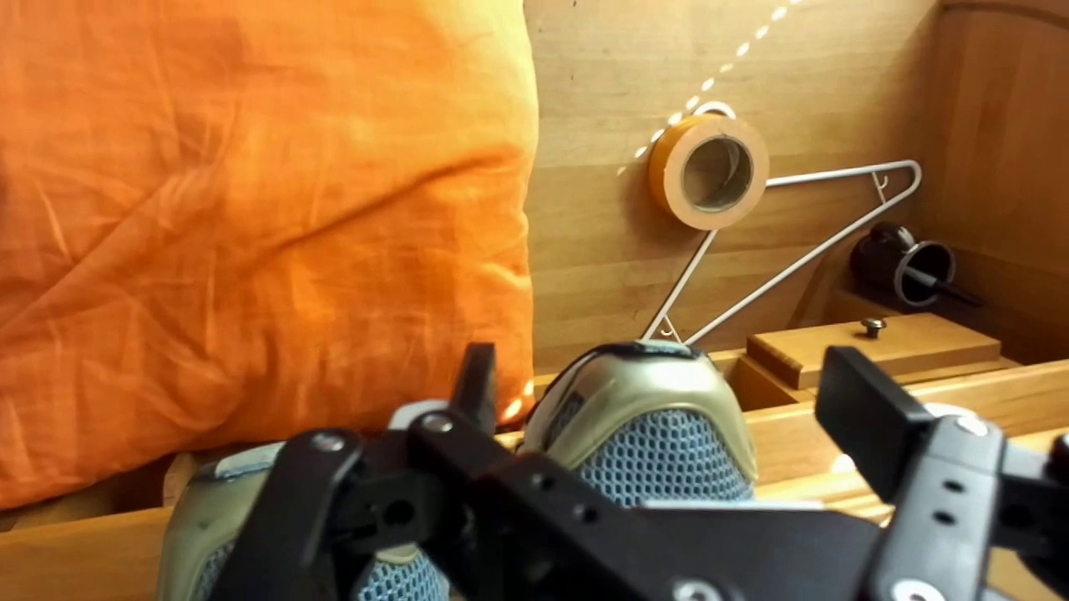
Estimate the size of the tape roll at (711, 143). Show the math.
Physical size ≈ 12.7 cm
Opposite edges: (660, 137), (757, 201)
Size in the image = √((757 − 660)² + (201 − 137)²) = 116 px
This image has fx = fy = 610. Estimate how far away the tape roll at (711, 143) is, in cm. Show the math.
Depth = focal length × physical size / size in the image = 610 × 12.7 / 116 = 66.8 cm
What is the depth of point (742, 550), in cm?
8.7
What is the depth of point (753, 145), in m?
0.644
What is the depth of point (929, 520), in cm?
8.4
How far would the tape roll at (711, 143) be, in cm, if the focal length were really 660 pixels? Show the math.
Depth = focal length × physical size / size in the image = 660 × 12.7 / 116 = 72.3 cm
